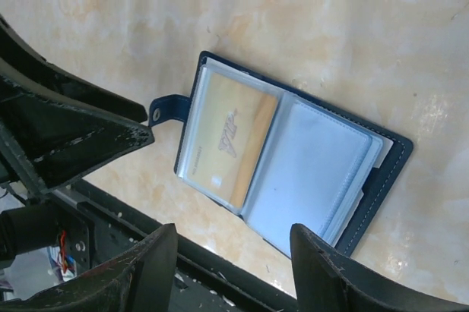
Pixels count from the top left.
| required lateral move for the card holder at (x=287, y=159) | Right. |
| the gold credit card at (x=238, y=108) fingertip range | 10.4 cm. |
